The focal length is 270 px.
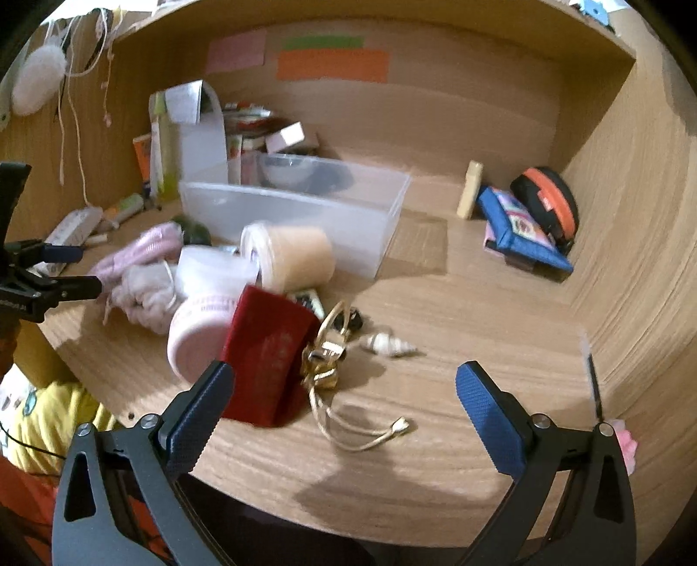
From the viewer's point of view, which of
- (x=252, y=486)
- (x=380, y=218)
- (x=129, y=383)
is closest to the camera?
(x=252, y=486)

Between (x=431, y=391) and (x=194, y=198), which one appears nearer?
(x=431, y=391)

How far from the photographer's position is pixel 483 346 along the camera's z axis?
20.6 centimetres

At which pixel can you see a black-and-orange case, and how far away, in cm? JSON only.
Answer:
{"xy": [549, 196], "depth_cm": 26.2}

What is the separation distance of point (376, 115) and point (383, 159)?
0.084 meters

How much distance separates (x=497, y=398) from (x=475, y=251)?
0.990 ft

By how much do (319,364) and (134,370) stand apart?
148mm

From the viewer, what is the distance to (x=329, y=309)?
230mm

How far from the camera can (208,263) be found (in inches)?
7.22

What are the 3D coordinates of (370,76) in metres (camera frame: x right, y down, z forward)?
(0.044, -0.365, 0.352)

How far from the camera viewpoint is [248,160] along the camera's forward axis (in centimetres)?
36.8

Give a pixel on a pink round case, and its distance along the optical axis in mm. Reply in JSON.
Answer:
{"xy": [196, 331], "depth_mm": 135}

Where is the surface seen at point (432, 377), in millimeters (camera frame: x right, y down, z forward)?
(64, 63, 182)

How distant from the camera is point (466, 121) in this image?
357 mm

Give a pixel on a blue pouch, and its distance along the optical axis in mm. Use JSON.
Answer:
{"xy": [519, 231], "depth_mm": 277}

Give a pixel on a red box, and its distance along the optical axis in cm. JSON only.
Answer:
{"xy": [266, 357], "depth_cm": 14.0}

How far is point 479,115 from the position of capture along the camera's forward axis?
0.343m

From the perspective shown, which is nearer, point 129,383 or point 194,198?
point 129,383

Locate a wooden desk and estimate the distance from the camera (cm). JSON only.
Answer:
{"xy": [436, 457], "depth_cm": 13.3}

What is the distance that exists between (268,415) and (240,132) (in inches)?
16.41

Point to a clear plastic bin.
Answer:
(305, 218)

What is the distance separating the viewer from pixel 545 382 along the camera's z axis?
0.570 ft

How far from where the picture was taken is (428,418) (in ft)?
0.509
